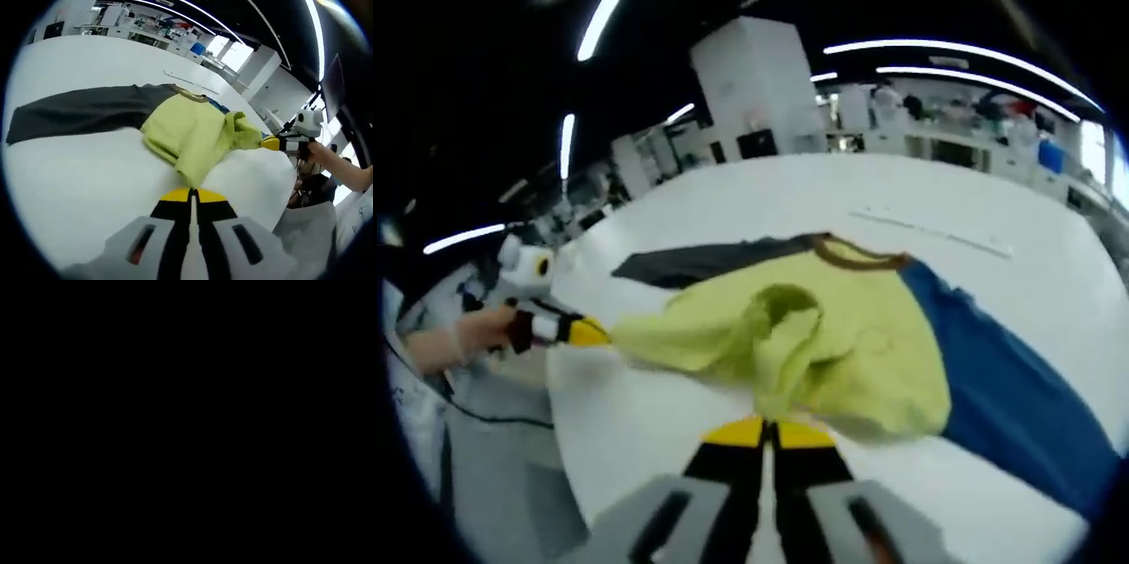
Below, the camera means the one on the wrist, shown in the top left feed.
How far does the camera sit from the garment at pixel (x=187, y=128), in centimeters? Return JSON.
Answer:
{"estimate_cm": 25.0}
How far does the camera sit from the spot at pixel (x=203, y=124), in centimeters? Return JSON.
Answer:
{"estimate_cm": 21.7}
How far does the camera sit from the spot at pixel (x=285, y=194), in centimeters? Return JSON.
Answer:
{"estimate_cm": 30.4}
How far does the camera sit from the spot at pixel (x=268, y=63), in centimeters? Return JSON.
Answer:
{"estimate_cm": 319.9}
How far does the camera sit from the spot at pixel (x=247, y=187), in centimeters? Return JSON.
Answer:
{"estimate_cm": 23.1}
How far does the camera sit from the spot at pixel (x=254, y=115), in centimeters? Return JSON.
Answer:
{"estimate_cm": 74.8}
